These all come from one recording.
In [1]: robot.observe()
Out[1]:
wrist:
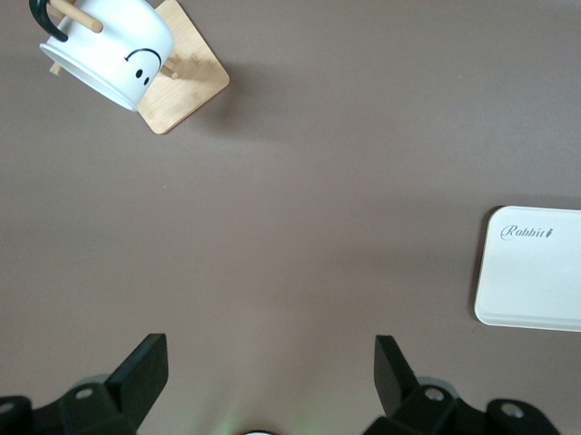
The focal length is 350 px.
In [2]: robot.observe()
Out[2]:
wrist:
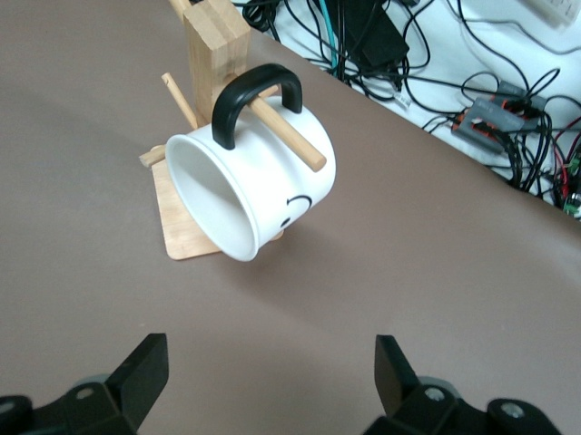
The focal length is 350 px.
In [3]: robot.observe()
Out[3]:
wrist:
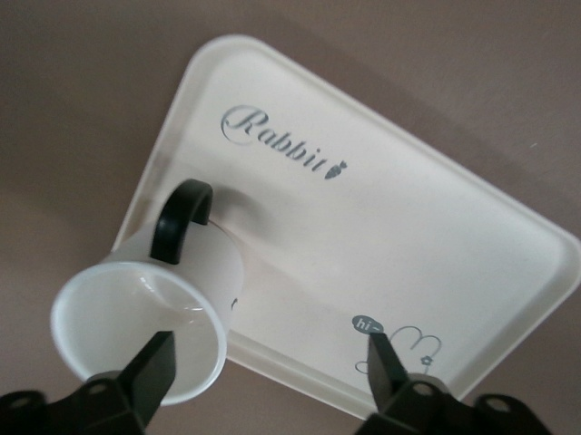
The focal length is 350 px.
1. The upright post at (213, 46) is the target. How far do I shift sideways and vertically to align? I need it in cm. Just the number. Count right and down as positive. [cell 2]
[-2.9, -14.7]
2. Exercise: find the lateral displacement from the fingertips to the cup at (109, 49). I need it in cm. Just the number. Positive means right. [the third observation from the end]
-15.5
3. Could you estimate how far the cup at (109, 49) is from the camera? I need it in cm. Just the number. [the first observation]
31.3
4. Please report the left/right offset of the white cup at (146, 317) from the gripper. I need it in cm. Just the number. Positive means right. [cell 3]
-9.8
